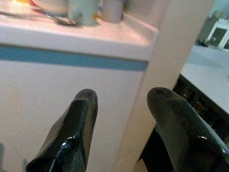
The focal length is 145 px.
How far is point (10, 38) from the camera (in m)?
0.272
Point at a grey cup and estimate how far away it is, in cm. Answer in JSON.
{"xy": [111, 9], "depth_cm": 54.4}
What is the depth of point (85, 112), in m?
0.070
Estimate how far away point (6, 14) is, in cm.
32.6
